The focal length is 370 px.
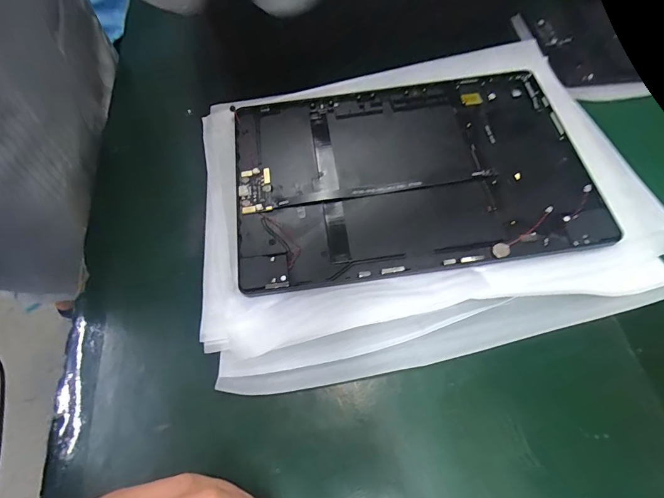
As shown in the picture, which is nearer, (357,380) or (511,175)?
(357,380)

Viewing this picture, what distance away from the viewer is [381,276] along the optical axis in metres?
0.222

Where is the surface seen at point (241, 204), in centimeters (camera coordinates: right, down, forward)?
(-6.2, -3.0, 25.0)

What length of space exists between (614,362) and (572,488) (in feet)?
0.248

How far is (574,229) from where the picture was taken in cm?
22.9

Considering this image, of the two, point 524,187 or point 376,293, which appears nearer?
point 376,293

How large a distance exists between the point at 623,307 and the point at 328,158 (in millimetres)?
205

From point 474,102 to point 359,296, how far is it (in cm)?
17.9

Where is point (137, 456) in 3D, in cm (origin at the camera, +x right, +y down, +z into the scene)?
(-11.2, 11.9, 21.1)

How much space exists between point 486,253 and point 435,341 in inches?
2.47

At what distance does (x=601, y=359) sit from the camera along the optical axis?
0.717ft

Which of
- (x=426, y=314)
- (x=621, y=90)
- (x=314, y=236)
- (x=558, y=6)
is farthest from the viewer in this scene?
(x=558, y=6)

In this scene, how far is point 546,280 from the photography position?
0.719 feet

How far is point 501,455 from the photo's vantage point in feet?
0.671

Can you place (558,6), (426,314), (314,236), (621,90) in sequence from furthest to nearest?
(558,6) → (621,90) → (314,236) → (426,314)

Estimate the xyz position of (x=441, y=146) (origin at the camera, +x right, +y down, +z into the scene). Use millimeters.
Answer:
(79, -74, 264)

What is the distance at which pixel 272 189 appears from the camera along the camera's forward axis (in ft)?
0.841

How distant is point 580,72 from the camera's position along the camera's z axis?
1.092ft

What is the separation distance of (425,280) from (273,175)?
12.6cm

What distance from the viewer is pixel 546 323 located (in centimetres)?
21.7

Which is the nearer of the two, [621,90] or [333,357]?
[333,357]

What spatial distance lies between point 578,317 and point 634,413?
0.200ft

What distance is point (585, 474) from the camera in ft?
0.652
